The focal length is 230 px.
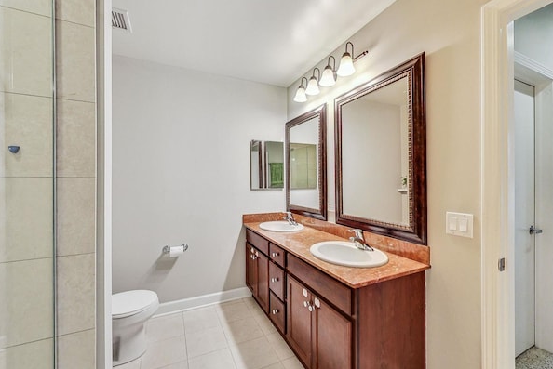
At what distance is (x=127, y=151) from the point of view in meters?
2.21

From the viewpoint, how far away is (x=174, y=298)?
241 cm

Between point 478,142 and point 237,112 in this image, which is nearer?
point 478,142

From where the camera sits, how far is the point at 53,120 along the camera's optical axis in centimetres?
74

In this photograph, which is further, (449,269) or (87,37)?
(449,269)

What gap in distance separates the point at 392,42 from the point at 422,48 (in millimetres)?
242

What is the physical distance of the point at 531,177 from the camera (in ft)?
5.59

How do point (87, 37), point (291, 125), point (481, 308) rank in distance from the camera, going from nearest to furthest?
point (87, 37), point (481, 308), point (291, 125)

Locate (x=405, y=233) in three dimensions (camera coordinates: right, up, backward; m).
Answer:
(0.81, -0.31, -1.47)

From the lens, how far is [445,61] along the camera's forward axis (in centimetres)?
126

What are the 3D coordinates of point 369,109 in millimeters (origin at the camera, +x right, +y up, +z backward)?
(704, 573, -1767)

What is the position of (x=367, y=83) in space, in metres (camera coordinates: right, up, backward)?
(0.68, 0.76, -1.73)

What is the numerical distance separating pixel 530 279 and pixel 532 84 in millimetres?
1427

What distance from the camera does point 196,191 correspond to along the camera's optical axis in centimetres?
250

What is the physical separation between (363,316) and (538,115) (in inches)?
78.0

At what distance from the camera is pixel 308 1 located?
1529mm

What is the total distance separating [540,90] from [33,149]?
9.51 feet

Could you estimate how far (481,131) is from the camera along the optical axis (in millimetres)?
1112

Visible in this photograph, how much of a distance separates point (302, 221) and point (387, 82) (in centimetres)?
159

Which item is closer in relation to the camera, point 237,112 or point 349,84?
point 349,84

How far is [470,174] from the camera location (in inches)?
45.8

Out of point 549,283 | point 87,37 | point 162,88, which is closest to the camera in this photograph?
point 87,37

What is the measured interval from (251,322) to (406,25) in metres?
2.64
